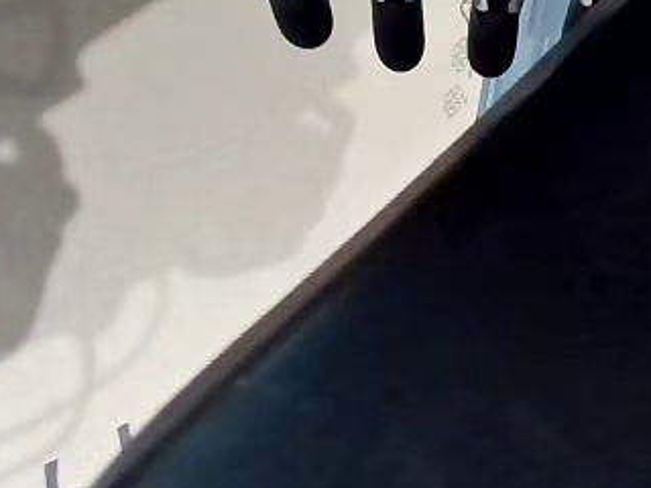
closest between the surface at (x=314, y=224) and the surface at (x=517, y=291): surface at (x=517, y=291)
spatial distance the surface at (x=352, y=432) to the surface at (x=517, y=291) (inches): 1.1
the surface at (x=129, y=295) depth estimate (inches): 12.5
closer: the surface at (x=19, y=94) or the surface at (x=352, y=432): surface at (x=352, y=432)
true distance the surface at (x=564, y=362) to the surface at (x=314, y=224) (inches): 12.7
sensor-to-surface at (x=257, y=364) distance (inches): 3.1
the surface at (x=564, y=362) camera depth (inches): 3.1
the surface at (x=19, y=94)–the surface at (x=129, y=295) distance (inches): 4.0
